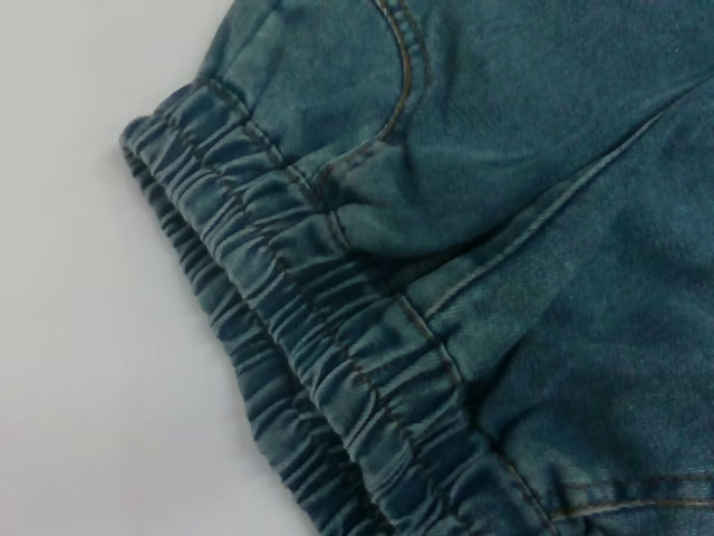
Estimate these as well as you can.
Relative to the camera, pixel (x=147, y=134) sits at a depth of 263 mm.
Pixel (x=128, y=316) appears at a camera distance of 257 mm.
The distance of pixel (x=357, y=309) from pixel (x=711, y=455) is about 126 mm.
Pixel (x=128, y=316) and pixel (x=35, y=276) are 42 mm apart.
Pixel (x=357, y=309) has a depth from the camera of 241 mm.
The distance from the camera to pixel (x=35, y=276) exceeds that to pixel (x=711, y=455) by 39 mm.
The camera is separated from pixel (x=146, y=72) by 282 mm.
